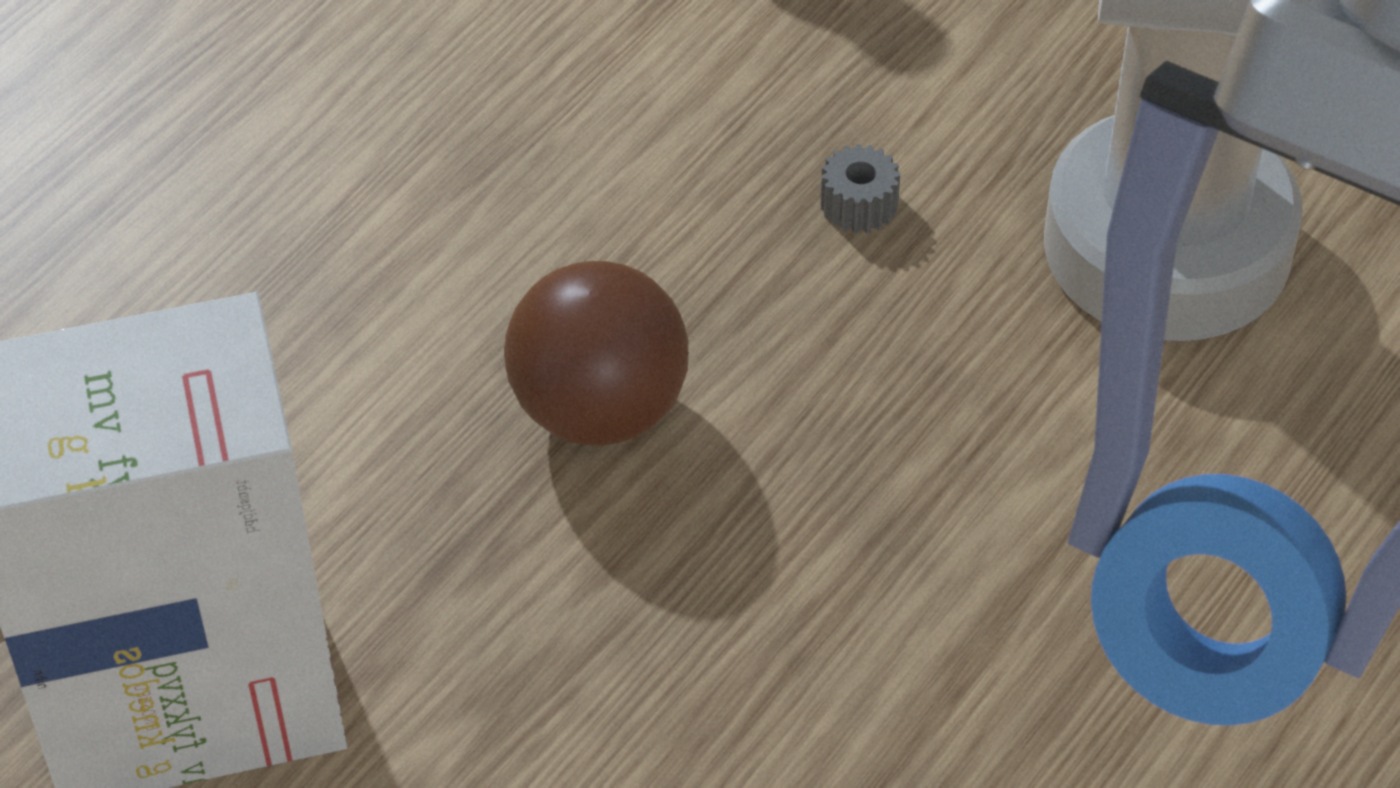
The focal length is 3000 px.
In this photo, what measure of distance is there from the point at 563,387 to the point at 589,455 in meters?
0.050

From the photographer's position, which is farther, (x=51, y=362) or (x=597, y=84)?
(x=597, y=84)

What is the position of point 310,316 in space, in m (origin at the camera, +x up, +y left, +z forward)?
(0.029, 0.147, 1.137)

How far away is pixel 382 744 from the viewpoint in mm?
1021

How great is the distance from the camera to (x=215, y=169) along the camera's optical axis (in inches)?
46.59

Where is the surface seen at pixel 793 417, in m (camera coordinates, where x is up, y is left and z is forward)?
(-0.009, -0.034, 1.107)

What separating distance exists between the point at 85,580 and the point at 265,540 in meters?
0.055

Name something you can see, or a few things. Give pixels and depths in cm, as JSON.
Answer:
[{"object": "gear", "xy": [860, 188], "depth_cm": 115.1}]

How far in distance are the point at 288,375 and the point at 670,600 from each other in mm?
175

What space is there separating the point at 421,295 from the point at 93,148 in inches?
6.08

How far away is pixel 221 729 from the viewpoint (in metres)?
0.991

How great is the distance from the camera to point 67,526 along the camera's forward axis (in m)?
0.887

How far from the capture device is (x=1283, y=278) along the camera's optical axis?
1.130 metres

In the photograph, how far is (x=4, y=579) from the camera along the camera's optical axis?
0.900 m

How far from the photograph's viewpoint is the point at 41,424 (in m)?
0.892

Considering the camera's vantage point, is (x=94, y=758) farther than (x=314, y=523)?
No

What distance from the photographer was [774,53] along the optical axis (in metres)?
1.221
